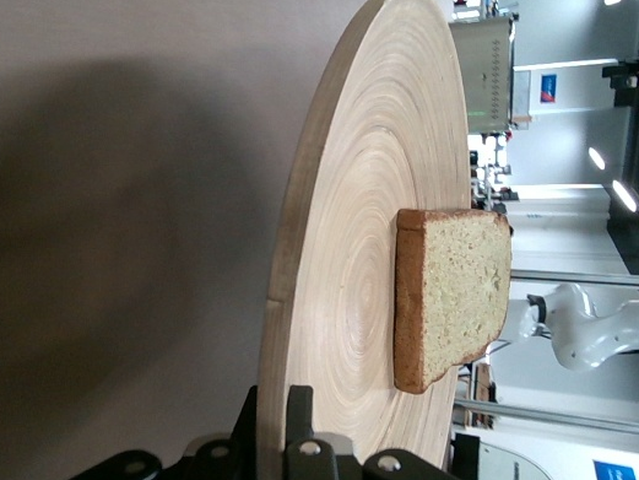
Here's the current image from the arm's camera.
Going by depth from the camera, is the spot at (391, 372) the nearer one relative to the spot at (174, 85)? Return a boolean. False
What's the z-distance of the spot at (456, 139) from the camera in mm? 317 mm.
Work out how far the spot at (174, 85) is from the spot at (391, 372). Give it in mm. 208 mm.
